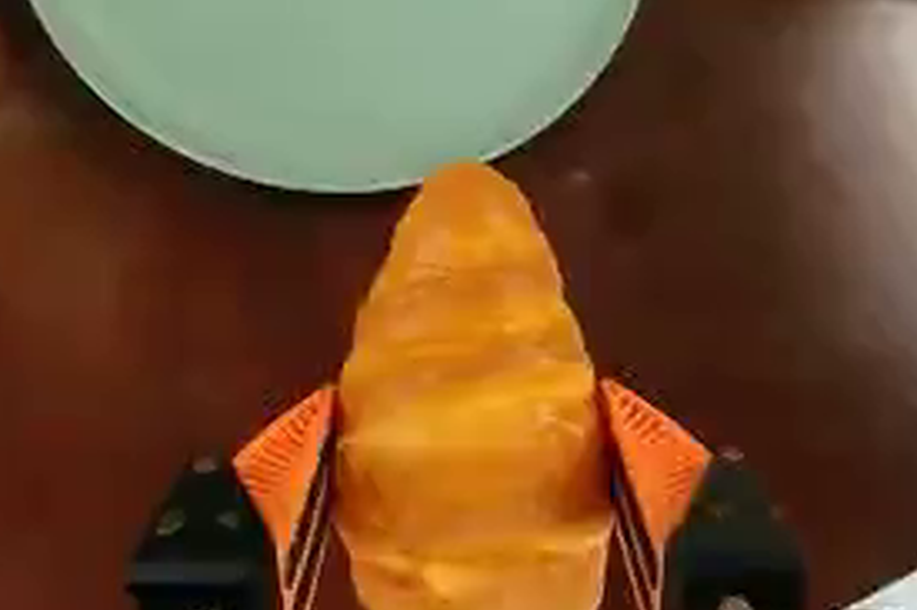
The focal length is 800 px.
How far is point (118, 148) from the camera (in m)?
0.31
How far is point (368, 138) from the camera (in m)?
0.31
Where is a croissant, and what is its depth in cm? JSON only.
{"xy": [468, 498], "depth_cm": 16.6}
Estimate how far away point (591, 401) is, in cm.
17.9
